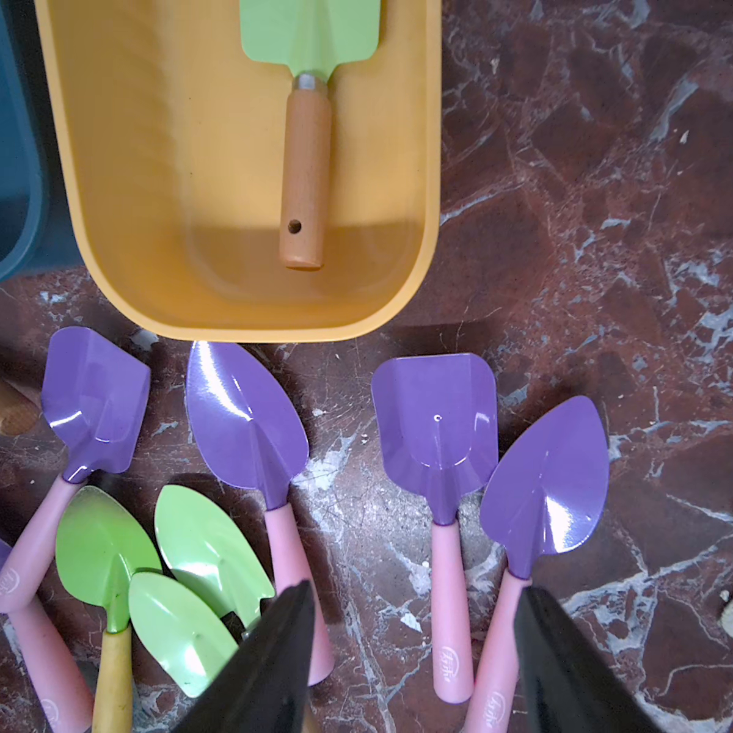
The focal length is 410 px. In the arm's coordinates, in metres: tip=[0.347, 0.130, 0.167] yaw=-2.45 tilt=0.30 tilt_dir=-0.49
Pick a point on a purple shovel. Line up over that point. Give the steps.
Purple shovel: pixel (435, 403)
Going straight down, the gripper lands at: (445, 413)
Gap right in the image: about -0.006 m
Gap up in the image: about 0.006 m
Image right, in the arm's axes = (cos(yaw), sin(yaw)) = (cos(-2.45), sin(-2.45)) = (-0.770, -0.638)
Image up, in the arm's axes = (-sin(yaw), cos(yaw)) = (0.638, -0.770)
Move = gap right * image right + gap up * image up = -0.006 * (-0.770, -0.638) + 0.006 * (0.638, -0.770) = (0.008, -0.001) m
New position = tip + move = (0.347, 0.130) + (0.008, -0.001) = (0.355, 0.129) m
Length of the move = sqrt(0.008^2 + (-0.001)^2) = 0.008 m
Lined up before the move (within 0.02 m)? 0.008 < 0.02, so yes
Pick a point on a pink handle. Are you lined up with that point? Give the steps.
Pink handle: pixel (448, 581)
Going straight down, the gripper lands at: (445, 413)
Gap right in the image: about 0.004 m
Gap up in the image: about -0.099 m
Image right, in the arm's axes = (cos(yaw), sin(yaw)) = (cos(-2.45), sin(-2.45)) = (-0.770, -0.638)
Image up, in the arm's axes = (-sin(yaw), cos(yaw)) = (0.638, -0.770)
Move = gap right * image right + gap up * image up = 0.004 * (-0.770, -0.638) + (-0.099) * (0.638, -0.770) = (-0.066, 0.074) m
New position = tip + move = (0.347, 0.130) + (-0.066, 0.074) = (0.281, 0.204) m
Length of the move = sqrt((-0.066)^2 + 0.074^2) = 0.099 m
Lined up (within 0.02 m)? 0.099 >= 0.02, so no
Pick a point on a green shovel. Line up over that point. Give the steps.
Green shovel: pixel (105, 548)
Going straight down, the gripper lands at: (445, 413)
Gap right in the image: about -0.238 m
Gap up in the image: about -0.102 m
Image right, in the arm's axes = (cos(yaw), sin(yaw)) = (cos(-2.45), sin(-2.45)) = (-0.770, -0.638)
Image up, in the arm's axes = (-sin(yaw), cos(yaw)) = (0.638, -0.770)
Move = gap right * image right + gap up * image up = -0.238 * (-0.770, -0.638) + (-0.102) * (0.638, -0.770) = (0.118, 0.230) m
New position = tip + move = (0.347, 0.130) + (0.118, 0.230) = (0.465, 0.360) m
Length of the move = sqrt(0.118^2 + 0.230^2) = 0.259 m
Lined up before the move (within 0.02 m)? 0.259 >= 0.02, so no
